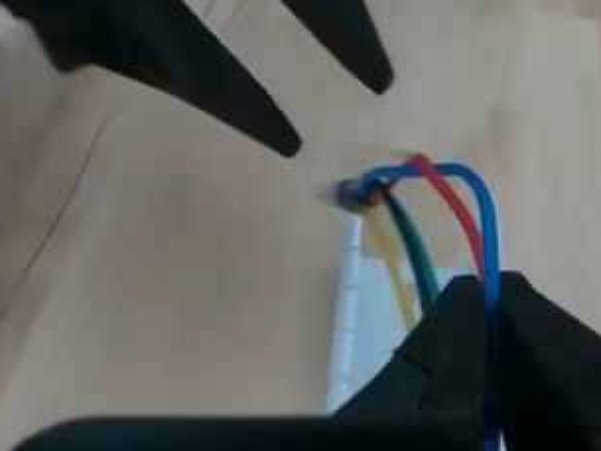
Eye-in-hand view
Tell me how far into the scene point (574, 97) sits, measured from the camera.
Point (574, 97) sits about 302mm away.
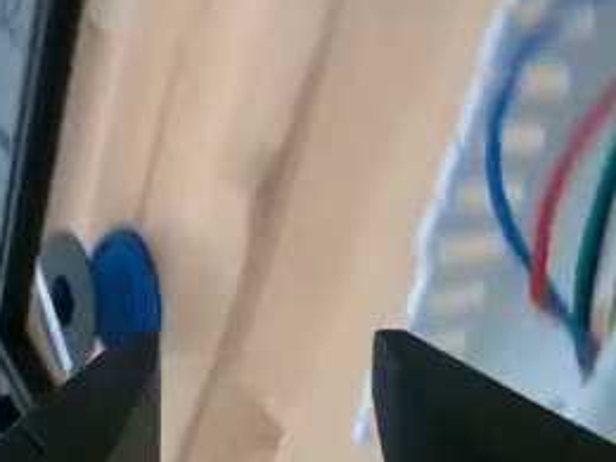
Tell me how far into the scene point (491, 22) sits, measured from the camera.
Point (491, 22) sits about 215mm away.
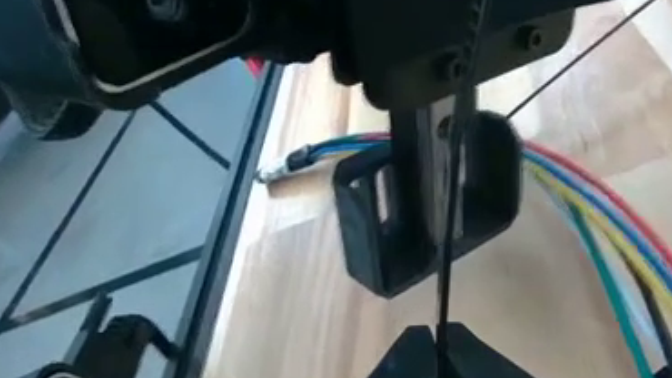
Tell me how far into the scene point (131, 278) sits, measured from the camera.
Point (131, 278) sits about 1883mm away.
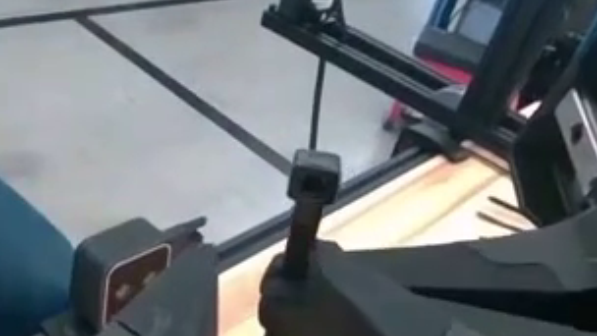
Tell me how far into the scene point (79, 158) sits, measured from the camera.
Point (79, 158) sits about 1655mm away.
